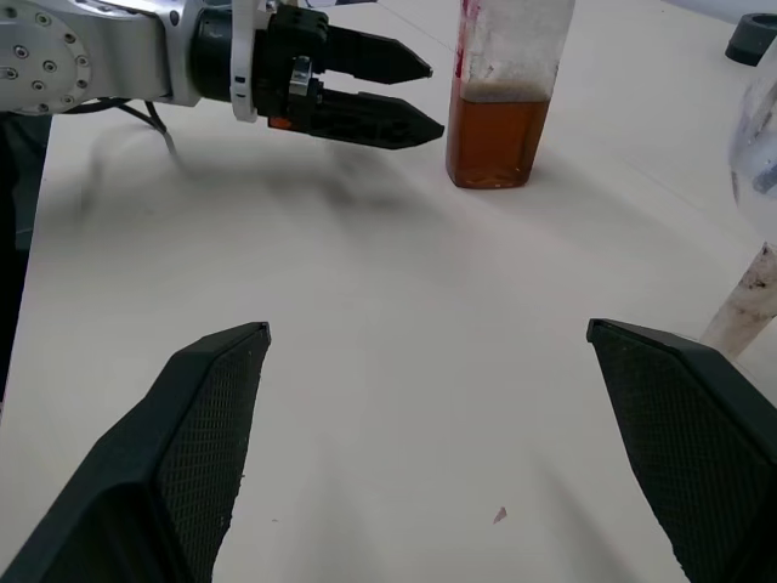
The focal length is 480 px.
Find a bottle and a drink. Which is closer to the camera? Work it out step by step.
Bottle: at (511, 39), depth ≈ 26.2 cm
Drink: at (498, 122), depth ≈ 29.3 cm
Compare the depths: 26.2 < 29.3
Closer: bottle
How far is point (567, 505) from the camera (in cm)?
17.5
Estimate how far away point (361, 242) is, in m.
0.290
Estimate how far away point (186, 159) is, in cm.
35.8
